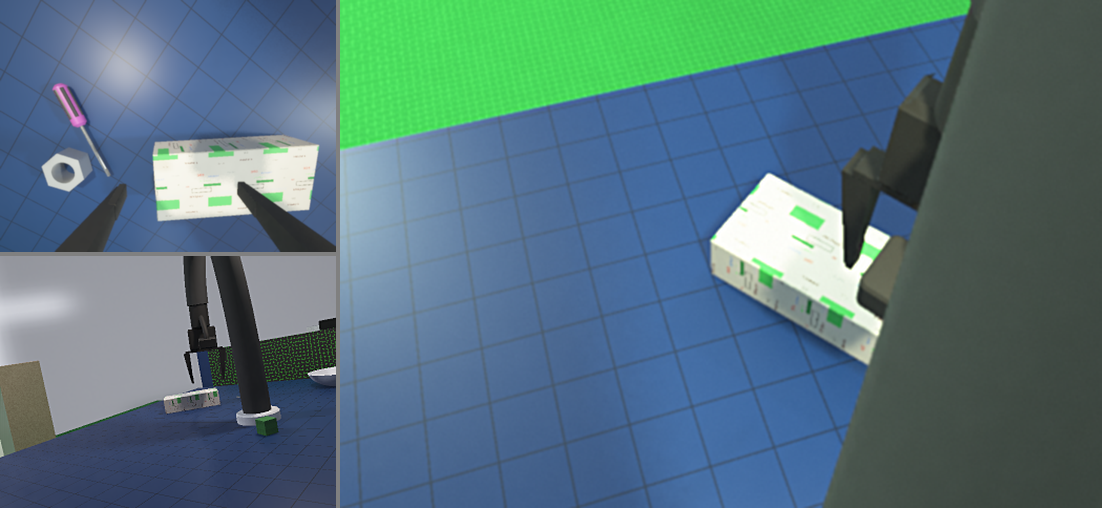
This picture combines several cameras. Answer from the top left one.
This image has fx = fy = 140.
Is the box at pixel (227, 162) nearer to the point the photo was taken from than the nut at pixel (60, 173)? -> yes
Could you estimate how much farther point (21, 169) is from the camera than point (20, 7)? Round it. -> 3 centimeters
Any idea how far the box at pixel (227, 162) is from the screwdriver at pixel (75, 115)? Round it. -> 16 centimeters
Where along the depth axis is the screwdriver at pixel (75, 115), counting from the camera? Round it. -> 15 centimeters
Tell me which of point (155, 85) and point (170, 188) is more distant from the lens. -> point (155, 85)
